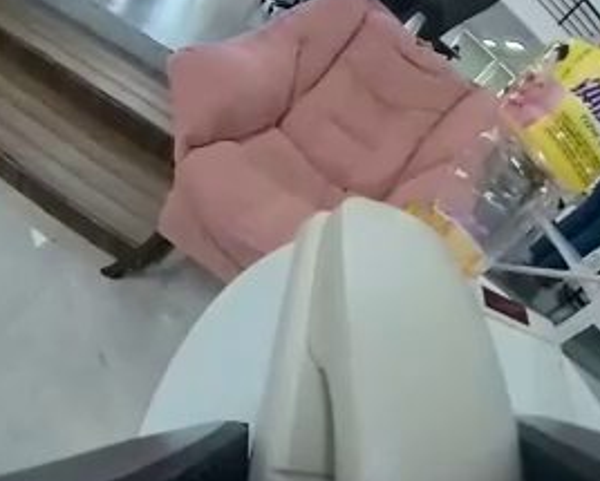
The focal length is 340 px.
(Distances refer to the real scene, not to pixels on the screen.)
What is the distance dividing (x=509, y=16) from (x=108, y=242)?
7.00m

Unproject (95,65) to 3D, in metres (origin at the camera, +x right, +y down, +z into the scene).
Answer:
(-0.734, -0.601, 1.061)

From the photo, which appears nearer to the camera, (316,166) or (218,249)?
(218,249)

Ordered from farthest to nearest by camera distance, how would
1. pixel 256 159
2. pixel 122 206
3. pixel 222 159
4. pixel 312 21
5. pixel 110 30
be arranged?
pixel 110 30, pixel 122 206, pixel 312 21, pixel 256 159, pixel 222 159

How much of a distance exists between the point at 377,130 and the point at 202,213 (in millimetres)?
568

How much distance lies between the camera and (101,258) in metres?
0.92

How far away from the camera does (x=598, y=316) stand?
0.71 m

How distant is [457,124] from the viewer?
0.86 m

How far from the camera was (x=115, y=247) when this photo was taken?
87.4cm

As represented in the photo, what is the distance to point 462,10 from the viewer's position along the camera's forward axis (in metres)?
1.25

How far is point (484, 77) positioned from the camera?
17.011 feet

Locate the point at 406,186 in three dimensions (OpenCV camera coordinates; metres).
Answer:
(0.270, -0.141, 0.830)

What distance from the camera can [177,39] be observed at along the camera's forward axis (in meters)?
1.46

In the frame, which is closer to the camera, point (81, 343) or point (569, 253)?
point (81, 343)

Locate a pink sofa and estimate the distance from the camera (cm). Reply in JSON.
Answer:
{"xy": [321, 115], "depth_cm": 88.6}

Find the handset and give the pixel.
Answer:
[377,459]

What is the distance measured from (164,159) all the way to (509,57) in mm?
6625

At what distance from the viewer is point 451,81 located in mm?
875

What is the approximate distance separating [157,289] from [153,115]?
55.0 cm
